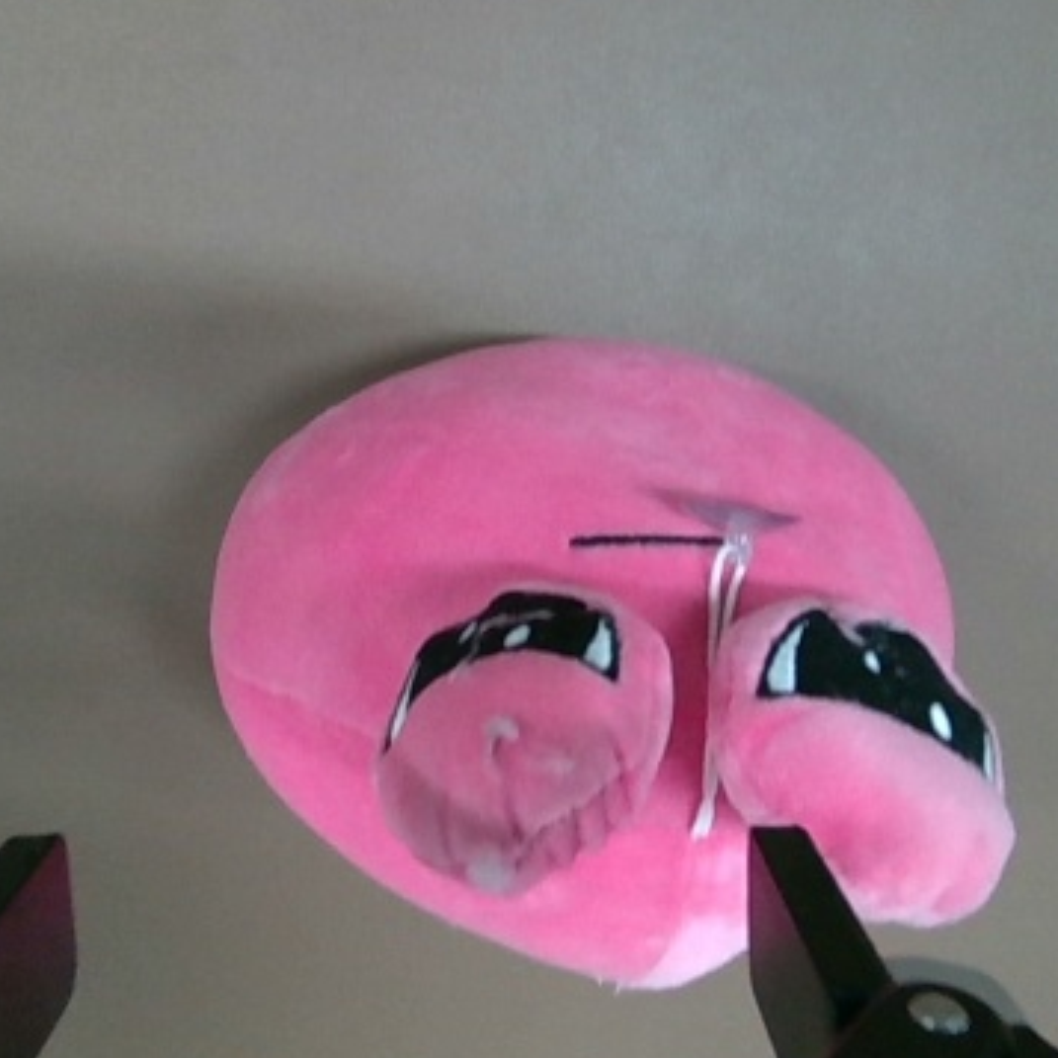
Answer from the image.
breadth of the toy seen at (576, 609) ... 0.17 meters
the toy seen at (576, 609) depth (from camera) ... 0.21 meters
